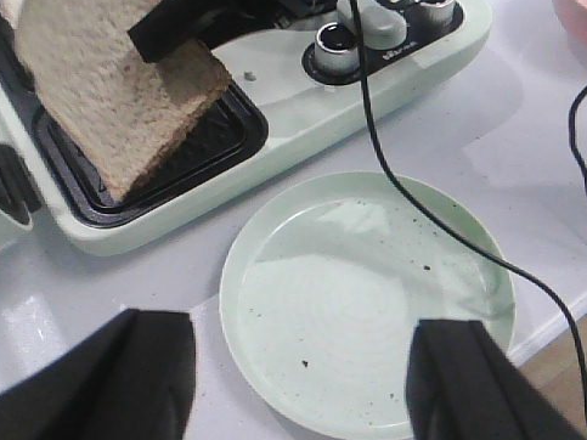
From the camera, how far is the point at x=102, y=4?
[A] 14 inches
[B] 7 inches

[A] 14 inches

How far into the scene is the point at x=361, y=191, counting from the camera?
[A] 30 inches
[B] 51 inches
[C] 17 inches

[C] 17 inches

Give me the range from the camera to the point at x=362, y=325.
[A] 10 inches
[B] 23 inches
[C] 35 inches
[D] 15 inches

[D] 15 inches

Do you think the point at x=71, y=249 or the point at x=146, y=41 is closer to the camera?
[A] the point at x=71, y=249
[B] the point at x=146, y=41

[B] the point at x=146, y=41

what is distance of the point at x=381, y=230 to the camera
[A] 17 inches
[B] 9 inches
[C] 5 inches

[A] 17 inches

